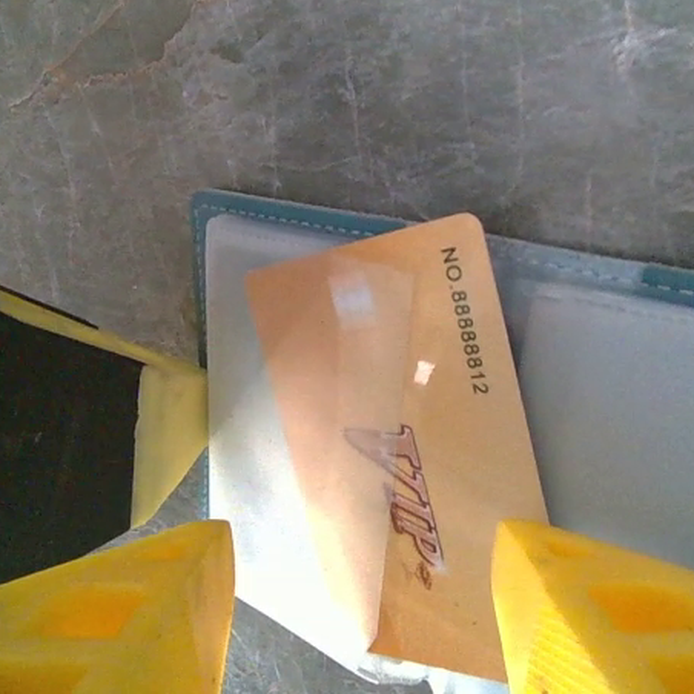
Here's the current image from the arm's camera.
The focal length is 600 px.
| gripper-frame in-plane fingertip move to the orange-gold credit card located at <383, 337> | 0.4 centimeters right, 2.2 centimeters up |
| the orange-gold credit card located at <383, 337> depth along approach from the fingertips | 2.8 centimeters |
